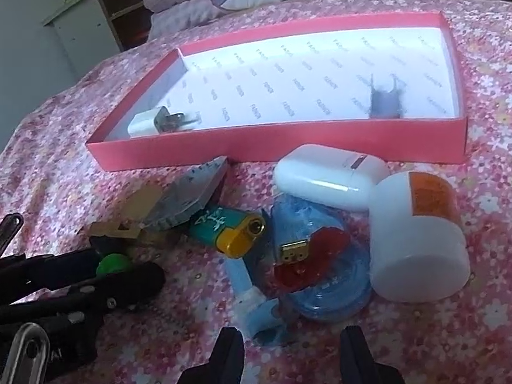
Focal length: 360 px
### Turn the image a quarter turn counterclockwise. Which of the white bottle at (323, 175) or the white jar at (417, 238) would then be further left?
the white bottle

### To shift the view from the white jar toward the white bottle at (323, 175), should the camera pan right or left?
left

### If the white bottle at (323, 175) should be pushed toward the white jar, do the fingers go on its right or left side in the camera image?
left

